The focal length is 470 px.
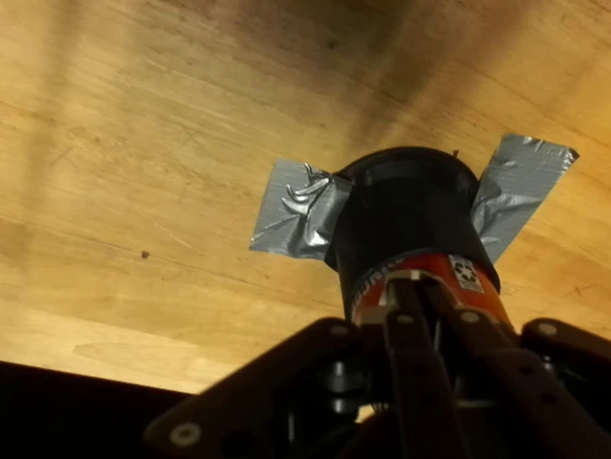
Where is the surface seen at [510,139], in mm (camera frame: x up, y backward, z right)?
(49, -251, 112)

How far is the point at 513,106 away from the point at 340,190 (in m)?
0.100

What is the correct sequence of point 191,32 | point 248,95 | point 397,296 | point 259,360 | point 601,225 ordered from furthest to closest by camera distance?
point 601,225
point 248,95
point 191,32
point 397,296
point 259,360

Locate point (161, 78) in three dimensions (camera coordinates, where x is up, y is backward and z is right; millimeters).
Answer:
(70, -220, -67)

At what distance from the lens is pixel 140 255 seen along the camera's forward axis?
294 mm

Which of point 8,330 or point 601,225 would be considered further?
point 8,330

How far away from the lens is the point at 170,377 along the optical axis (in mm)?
387

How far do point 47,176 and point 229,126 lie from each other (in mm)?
101

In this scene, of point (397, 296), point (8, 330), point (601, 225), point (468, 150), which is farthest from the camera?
point (8, 330)

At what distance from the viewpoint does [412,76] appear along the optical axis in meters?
0.225

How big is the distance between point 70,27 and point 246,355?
25.6 centimetres

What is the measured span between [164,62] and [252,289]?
159 mm

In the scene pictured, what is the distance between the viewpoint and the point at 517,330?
1.216 ft

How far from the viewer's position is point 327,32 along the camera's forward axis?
0.689ft

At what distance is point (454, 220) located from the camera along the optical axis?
0.763 feet

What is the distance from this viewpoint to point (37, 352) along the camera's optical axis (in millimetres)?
352

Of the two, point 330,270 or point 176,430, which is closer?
point 176,430

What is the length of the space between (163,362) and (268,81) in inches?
9.70

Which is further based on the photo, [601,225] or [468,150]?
[601,225]

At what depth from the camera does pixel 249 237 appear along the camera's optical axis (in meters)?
0.289

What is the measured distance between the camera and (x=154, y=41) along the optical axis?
0.209 meters

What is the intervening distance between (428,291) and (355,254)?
0.084 meters

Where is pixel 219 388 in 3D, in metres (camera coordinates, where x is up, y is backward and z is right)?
(-0.033, -0.099, -0.018)
